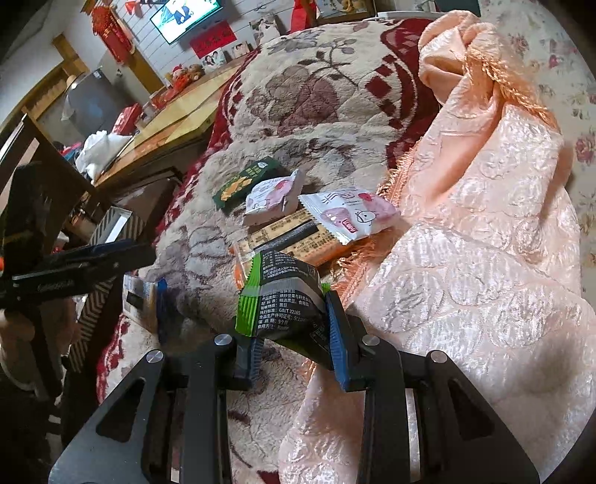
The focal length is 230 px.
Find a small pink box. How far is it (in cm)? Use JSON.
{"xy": [272, 196], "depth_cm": 22.8}
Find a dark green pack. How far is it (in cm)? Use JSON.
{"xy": [246, 179], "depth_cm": 27.5}
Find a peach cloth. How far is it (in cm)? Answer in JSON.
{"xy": [466, 242], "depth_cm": 10.1}
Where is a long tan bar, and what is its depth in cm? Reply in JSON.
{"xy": [294, 238], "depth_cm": 20.0}
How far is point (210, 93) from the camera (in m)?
0.700
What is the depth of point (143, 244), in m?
0.157
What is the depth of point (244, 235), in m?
0.243
